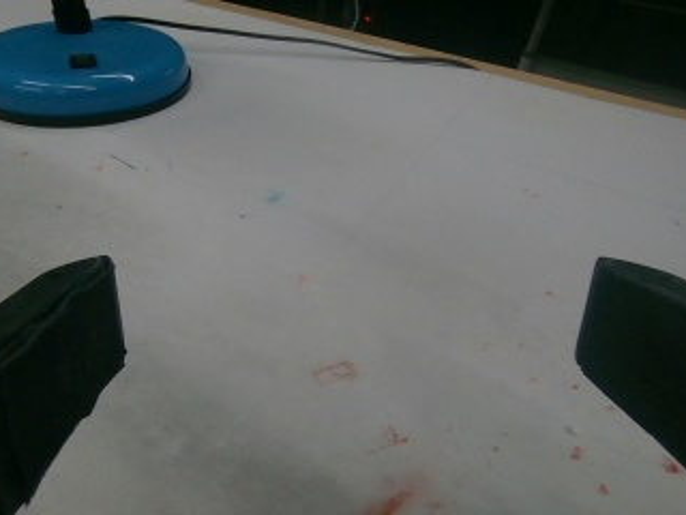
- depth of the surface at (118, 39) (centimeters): 31.2
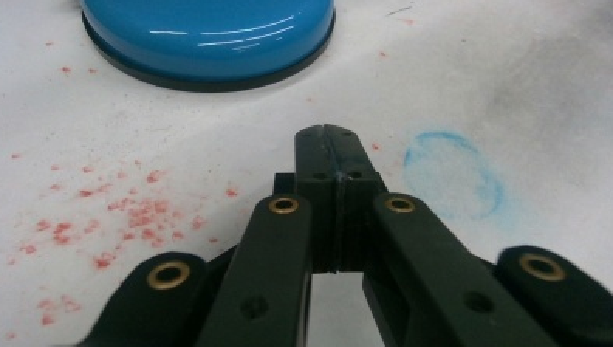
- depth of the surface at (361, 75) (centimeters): 18.8
